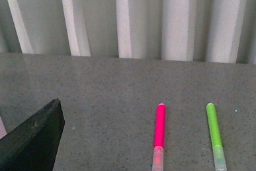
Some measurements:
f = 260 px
What's the distance from the claw tips to the green marker near (x=216, y=135), in mm? Answer: 358 millimetres.
